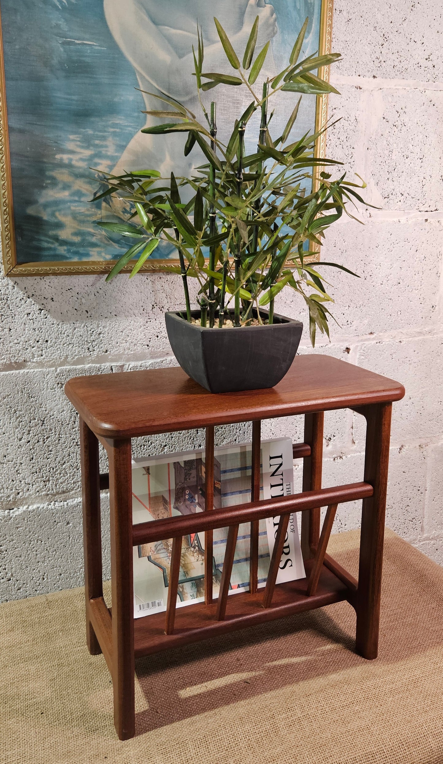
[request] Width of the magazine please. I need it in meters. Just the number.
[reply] 0.230
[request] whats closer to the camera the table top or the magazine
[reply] table top
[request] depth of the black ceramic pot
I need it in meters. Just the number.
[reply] 0.946
